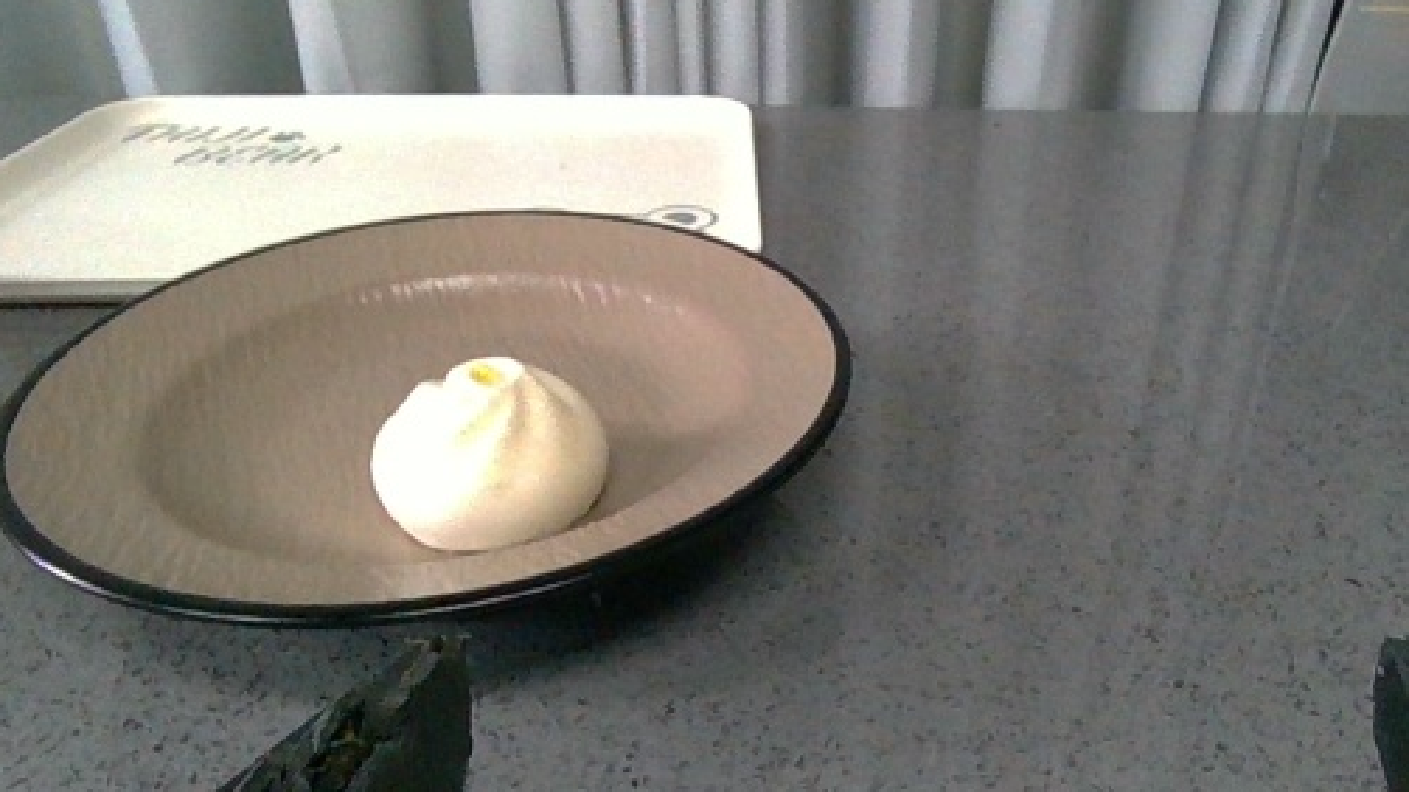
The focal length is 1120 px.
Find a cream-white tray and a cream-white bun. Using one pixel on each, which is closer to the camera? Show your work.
Cream-white tray: pixel (329, 164), depth ≈ 59.0 cm
Cream-white bun: pixel (489, 456), depth ≈ 25.8 cm
Depths: 25.8 < 59.0
Answer: cream-white bun
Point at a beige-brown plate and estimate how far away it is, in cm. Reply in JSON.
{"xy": [217, 419], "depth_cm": 31.3}
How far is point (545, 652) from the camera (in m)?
0.28
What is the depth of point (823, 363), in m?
0.31
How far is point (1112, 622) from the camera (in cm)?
29.3
